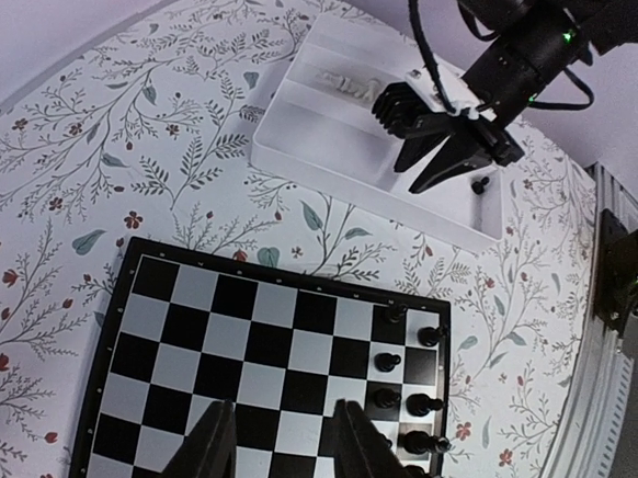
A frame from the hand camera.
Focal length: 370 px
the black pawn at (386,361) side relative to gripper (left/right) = right
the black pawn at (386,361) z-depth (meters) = 0.271
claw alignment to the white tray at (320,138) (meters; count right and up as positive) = (0.037, 0.006)
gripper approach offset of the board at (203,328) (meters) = 0.145
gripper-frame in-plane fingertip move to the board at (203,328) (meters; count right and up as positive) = (-0.061, -0.095)
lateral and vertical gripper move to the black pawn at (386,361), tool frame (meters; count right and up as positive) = (0.079, -0.124)
